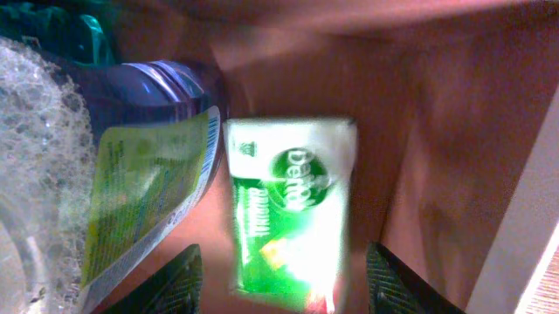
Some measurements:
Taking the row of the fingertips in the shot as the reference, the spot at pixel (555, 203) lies above it.
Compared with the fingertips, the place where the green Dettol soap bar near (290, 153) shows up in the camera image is higher.
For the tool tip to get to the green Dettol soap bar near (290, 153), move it 1 centimetre to the right, 2 centimetres up and 4 centimetres forward.
